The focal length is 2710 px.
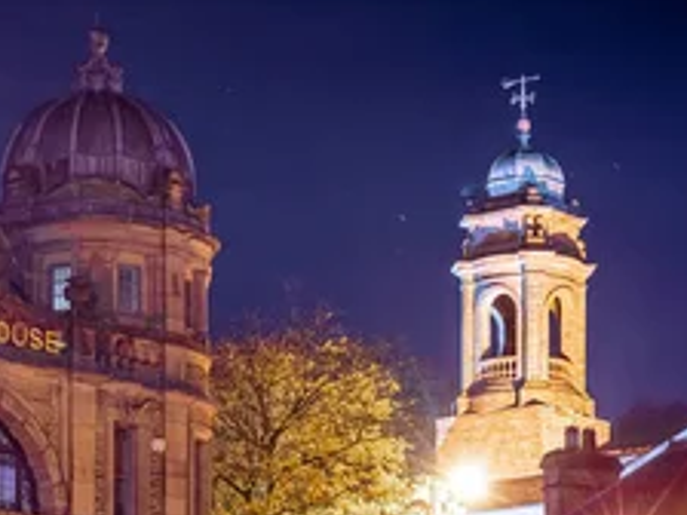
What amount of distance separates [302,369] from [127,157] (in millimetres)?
7499

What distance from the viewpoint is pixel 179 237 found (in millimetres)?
62674

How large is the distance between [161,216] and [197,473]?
5987 millimetres

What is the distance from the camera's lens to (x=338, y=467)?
213 ft

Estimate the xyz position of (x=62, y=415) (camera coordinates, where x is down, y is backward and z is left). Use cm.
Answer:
(342, -5846, 609)

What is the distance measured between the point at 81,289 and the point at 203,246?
510 centimetres

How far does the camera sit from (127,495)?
6005cm

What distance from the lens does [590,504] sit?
67710 millimetres

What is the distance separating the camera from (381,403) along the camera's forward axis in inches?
2605

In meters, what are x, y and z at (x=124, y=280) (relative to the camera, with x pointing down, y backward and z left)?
(0.52, -61.85, 5.02)

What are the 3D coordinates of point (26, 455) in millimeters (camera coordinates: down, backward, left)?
(4258, -57979, 6836)

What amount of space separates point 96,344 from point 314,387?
8.23 m

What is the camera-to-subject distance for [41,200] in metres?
61.9

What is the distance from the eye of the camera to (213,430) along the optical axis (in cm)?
6487

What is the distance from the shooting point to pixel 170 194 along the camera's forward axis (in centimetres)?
6280

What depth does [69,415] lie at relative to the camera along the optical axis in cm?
5846
